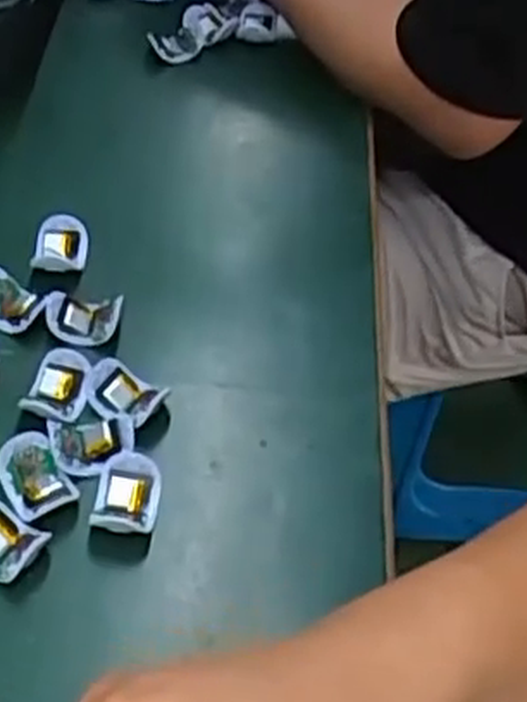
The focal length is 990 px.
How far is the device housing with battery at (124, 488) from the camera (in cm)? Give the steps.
Opposite edges: (139, 452), (118, 534)
Real size ≈ 4.1 cm
Apparent size = √((139 - 118)² + (534 - 452)²) = 85 px
Depth = focal length · real size / apparent size = 990 · 4.1 / 85 = 47.8 cm
